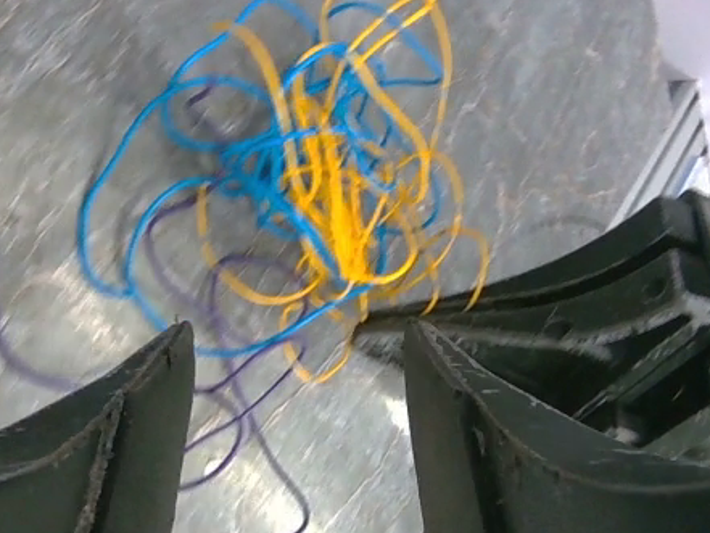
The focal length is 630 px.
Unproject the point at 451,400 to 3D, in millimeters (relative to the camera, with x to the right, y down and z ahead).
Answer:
(15, 21, 101)

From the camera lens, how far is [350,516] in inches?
12.13

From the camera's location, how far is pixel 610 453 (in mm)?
77

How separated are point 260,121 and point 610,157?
12.53 inches

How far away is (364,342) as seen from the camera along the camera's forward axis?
0.25m

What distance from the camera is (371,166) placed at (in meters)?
0.28

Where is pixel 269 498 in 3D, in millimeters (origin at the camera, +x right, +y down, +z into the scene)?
(-37, 99, 268)

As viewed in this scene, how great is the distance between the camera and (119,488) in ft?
0.28

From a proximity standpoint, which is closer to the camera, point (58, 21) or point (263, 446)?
point (58, 21)

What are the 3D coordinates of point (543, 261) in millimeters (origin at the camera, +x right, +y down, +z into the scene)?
(120, -3, 414)

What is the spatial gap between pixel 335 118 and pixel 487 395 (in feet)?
0.58

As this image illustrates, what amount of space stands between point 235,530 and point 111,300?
0.375ft

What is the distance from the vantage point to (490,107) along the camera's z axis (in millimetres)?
349

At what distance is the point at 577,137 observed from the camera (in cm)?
42.6

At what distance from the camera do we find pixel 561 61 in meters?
0.40

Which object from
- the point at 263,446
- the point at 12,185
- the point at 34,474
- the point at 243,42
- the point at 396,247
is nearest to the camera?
the point at 34,474

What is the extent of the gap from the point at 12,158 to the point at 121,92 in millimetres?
41

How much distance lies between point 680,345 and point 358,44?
0.17 m

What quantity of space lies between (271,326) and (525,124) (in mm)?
211

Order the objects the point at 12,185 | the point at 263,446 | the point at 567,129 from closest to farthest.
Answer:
1. the point at 12,185
2. the point at 263,446
3. the point at 567,129

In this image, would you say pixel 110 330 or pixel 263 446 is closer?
pixel 110 330

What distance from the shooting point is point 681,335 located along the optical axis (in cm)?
18.7

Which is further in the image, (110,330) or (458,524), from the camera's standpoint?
(110,330)
